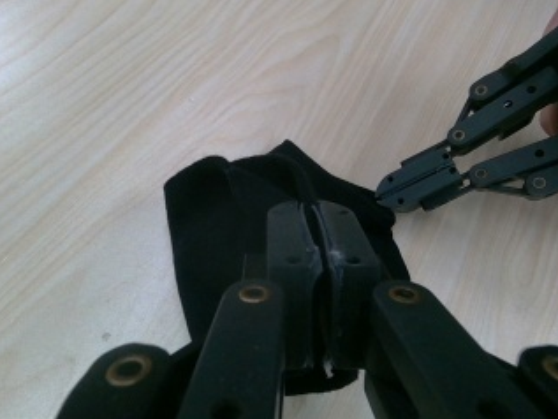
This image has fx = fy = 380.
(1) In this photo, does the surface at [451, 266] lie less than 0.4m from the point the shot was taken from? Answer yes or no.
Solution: Yes
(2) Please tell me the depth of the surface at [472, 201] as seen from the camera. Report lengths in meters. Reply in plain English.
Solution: Its depth is about 0.23m.
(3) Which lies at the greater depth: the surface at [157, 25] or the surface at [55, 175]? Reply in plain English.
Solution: The surface at [157, 25] is further away.
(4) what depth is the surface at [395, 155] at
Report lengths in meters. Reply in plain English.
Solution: Looks like 0.23m.
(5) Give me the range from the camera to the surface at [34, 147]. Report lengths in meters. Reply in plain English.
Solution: Around 0.18m.
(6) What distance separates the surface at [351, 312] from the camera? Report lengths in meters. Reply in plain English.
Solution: Roughly 0.08m.
